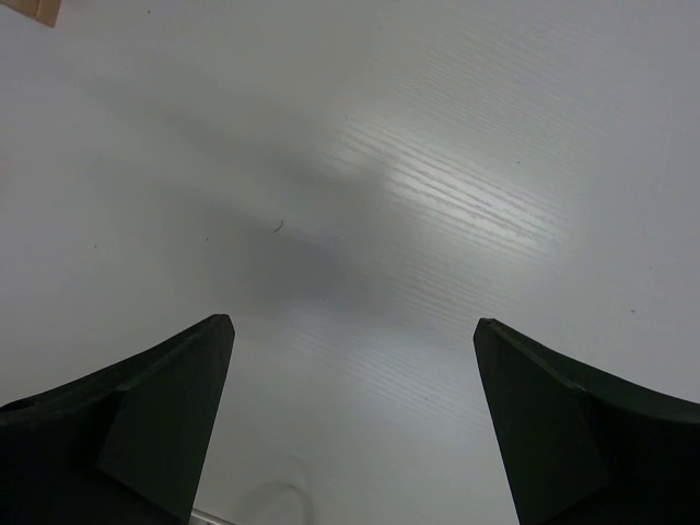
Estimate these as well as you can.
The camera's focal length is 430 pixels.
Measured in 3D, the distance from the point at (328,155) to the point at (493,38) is 12.4 centimeters.
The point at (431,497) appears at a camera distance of 32.9 centimeters.
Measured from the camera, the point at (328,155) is 27.8 centimeters away.
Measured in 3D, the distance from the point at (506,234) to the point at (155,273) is 24.1 centimeters.
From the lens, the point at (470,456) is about 32.0 centimeters away.
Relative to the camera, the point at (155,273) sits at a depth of 29.8 centimeters.
